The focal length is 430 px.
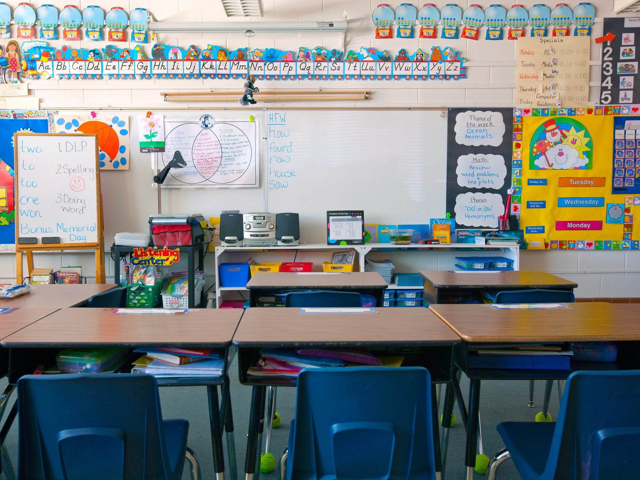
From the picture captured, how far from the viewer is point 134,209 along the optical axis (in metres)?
4.16

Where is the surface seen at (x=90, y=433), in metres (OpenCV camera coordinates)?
(-0.57, 0.48, 1.05)

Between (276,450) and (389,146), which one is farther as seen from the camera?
(389,146)

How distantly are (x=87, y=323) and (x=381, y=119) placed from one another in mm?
3309

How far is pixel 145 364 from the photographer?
59.7 inches

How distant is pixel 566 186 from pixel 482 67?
1420 millimetres

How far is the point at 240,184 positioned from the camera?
13.6 feet

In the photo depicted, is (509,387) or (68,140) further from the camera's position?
(68,140)

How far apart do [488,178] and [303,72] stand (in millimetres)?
2070

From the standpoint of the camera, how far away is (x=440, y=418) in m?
2.23

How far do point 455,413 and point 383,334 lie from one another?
4.06 ft

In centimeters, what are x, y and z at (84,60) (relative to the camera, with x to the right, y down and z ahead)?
(-222, -169, 403)

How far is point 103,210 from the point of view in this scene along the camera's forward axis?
4.14m

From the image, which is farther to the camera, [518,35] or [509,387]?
[518,35]

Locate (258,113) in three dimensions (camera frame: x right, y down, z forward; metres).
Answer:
(-0.59, -1.22, 4.12)

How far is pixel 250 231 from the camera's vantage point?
12.5ft

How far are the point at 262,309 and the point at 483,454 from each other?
1165 mm

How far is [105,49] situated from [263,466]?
3.95 meters

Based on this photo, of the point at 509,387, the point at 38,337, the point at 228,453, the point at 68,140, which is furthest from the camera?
the point at 68,140

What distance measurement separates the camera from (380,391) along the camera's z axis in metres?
1.05

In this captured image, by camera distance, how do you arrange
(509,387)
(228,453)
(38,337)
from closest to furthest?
(38,337) < (228,453) < (509,387)

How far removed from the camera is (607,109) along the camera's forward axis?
13.6 feet

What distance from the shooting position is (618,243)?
4.22 m
